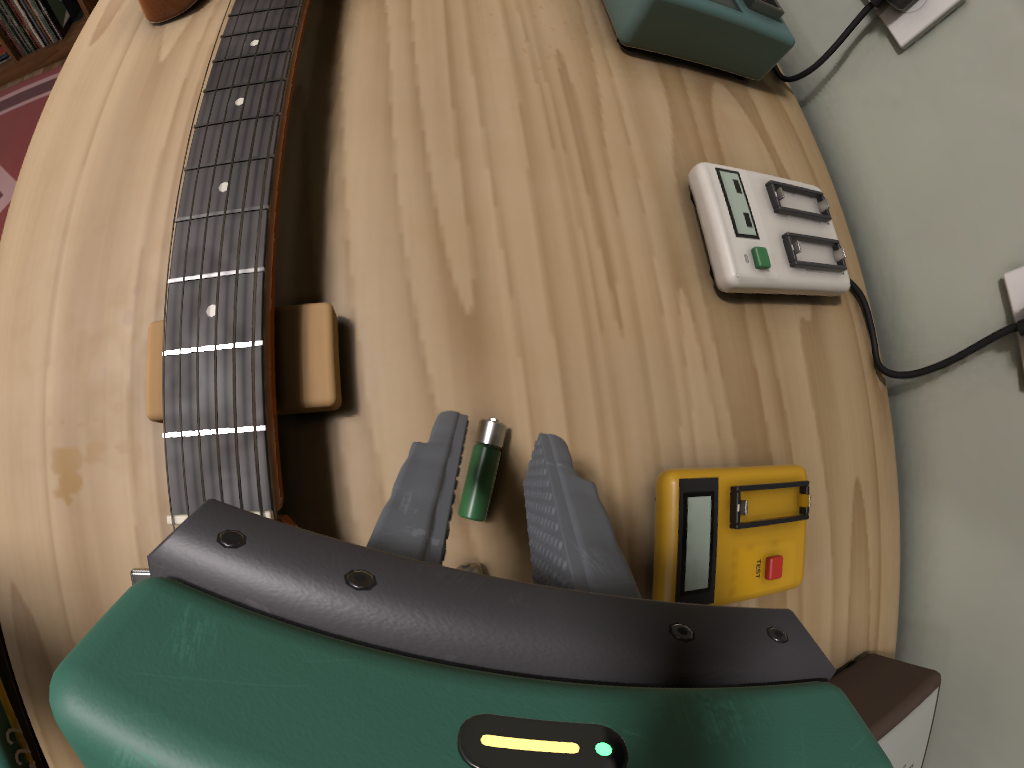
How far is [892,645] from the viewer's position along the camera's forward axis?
287mm

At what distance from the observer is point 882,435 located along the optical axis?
311 millimetres

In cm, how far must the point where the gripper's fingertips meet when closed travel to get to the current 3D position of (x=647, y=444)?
11.1

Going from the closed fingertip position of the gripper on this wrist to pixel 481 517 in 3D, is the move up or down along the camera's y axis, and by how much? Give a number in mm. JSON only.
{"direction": "down", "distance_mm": 37}

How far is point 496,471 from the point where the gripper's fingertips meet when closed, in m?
0.050

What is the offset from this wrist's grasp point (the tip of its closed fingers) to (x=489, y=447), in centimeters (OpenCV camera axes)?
(-0.5, 0.4, 4.2)

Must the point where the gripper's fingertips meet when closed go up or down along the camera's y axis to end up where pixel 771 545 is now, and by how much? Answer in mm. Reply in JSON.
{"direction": "down", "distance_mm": 68}

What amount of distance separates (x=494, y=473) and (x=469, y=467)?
0.040 feet

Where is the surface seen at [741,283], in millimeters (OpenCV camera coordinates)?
(139, -61, 264)

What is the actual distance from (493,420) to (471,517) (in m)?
0.047

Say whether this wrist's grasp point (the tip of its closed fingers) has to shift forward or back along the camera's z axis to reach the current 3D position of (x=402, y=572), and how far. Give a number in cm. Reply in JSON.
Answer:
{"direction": "back", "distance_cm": 11.7}

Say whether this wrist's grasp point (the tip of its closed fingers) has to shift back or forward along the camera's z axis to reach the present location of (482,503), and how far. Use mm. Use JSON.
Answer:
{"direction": "forward", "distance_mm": 37}

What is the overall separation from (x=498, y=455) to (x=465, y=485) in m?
0.021

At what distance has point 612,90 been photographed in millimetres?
300

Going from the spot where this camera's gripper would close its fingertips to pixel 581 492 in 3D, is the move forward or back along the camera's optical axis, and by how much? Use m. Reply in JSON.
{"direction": "back", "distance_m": 0.047}

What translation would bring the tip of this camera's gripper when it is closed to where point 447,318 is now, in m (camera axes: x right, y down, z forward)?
(-0.027, -0.060, 0.062)

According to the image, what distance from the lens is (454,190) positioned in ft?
0.848

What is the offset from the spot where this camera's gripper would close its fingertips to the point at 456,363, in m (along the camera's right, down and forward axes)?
(-0.022, -0.036, 0.059)

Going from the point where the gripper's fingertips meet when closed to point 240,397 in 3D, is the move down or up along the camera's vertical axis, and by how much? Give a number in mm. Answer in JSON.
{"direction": "up", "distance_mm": 21}

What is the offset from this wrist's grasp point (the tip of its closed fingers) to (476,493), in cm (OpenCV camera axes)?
(-1.1, 2.5, 3.7)
